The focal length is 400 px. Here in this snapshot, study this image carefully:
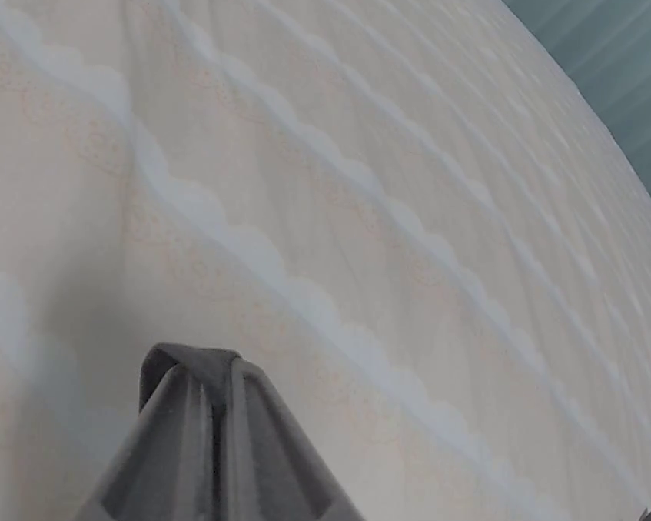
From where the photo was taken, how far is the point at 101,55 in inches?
5.08

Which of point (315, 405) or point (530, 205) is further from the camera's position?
point (530, 205)

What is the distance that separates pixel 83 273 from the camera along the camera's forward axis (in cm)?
10.5

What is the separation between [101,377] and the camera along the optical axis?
10.1 cm

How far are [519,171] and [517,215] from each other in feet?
0.208

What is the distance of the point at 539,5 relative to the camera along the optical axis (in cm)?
106.6

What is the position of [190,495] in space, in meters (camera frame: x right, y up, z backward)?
(-0.018, -0.037, -0.057)

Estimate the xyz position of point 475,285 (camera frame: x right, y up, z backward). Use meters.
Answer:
(0.086, -0.016, -0.235)

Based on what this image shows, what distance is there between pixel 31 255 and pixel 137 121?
66mm

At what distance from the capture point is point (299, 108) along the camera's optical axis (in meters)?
0.195

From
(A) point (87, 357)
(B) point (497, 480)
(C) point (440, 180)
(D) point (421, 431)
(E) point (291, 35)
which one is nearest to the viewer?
(A) point (87, 357)

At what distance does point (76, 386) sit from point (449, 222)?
20.9 centimetres

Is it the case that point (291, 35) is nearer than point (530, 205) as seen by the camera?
Yes

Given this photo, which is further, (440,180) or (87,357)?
(440,180)

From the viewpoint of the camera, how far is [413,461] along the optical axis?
0.165 m

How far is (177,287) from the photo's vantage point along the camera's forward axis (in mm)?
125

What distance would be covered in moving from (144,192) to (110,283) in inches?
1.41

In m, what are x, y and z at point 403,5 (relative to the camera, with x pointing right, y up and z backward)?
(0.095, 0.257, -0.367)

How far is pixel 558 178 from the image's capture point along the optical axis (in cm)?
43.5

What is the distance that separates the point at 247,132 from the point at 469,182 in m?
0.175

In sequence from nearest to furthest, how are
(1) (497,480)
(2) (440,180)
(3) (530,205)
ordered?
(1) (497,480) < (2) (440,180) < (3) (530,205)

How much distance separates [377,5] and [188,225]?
12.16 inches

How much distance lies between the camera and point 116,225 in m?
0.116
